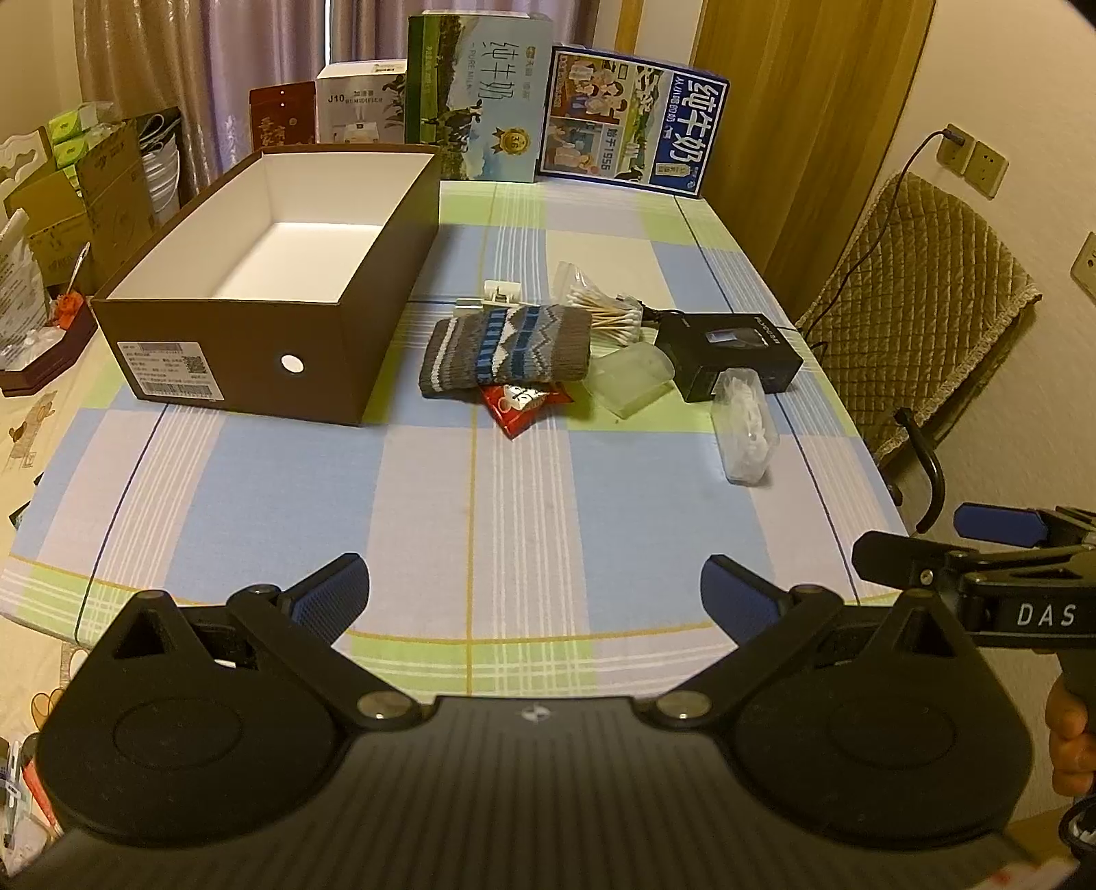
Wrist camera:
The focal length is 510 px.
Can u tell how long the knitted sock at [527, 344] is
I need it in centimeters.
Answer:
13.8 cm
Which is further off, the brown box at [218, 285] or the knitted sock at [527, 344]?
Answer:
the brown box
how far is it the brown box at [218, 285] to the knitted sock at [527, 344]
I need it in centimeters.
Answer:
38.3 cm
